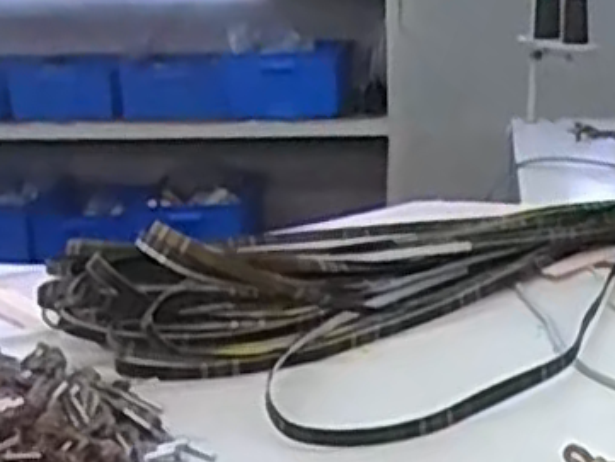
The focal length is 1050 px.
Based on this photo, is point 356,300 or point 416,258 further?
point 416,258

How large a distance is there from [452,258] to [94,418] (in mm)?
520

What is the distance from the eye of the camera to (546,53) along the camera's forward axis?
83.56 inches

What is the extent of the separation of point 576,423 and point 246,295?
0.36 m

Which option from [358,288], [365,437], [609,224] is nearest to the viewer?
[365,437]

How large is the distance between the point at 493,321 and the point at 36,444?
0.47 meters

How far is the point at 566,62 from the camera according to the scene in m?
2.09

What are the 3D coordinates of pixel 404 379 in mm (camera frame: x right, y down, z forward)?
(84, 129, 911)

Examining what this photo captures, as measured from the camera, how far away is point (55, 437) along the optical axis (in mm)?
732

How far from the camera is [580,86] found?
2099 millimetres

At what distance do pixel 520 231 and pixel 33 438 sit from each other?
0.67 meters

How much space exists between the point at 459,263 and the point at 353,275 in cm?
12.0

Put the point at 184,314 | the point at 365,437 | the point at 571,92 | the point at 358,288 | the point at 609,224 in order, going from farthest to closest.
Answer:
the point at 571,92, the point at 609,224, the point at 358,288, the point at 184,314, the point at 365,437

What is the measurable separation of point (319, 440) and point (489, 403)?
0.15m

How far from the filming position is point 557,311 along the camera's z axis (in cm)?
104.7

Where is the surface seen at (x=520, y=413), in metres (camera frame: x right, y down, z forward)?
(0.172, 0.147, 0.840)

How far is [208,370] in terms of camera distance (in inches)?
36.77

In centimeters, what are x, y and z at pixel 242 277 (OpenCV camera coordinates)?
(-6.1, 4.4, 100.5)

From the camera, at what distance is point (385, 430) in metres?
0.81

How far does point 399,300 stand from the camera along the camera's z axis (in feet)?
3.54

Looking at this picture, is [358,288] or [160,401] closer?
[160,401]

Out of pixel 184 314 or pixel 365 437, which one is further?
pixel 184 314

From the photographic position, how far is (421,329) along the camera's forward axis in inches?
39.81
